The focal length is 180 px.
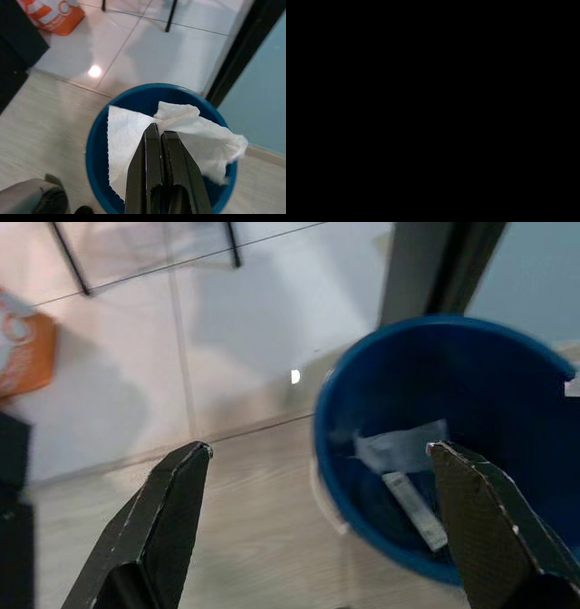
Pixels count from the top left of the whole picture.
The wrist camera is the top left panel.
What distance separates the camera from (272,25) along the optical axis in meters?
0.23

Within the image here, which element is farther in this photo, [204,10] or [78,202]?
[204,10]

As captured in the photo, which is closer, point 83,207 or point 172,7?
point 83,207

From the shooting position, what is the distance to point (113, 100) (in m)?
0.38

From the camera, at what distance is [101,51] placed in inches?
33.42

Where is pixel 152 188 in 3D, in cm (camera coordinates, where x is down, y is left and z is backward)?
(2.9, -0.3, -6.4)

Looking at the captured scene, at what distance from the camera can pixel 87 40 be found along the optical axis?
0.88m

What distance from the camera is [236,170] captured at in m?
0.31

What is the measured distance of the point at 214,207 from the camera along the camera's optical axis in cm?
29.3

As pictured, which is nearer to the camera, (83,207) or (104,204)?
(104,204)

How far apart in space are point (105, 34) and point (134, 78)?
0.30 meters

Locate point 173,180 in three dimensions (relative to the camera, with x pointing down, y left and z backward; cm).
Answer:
(2.7, -1.1, -6.6)

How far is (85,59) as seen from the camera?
83.4cm

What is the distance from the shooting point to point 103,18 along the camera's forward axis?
93.7cm

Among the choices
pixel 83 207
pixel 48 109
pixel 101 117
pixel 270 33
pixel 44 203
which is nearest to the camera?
pixel 270 33

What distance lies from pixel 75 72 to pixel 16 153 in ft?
1.28

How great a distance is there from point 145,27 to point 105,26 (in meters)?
0.20

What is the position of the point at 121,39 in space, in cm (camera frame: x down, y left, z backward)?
(-32.1, 10.0, -86.8)

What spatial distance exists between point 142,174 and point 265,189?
674 mm

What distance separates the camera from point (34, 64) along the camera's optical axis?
837mm

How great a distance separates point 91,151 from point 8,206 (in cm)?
13.5

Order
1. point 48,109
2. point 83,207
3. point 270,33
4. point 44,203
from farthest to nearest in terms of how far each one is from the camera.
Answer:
point 48,109 > point 83,207 > point 44,203 > point 270,33

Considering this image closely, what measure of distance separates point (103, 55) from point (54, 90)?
0.884ft
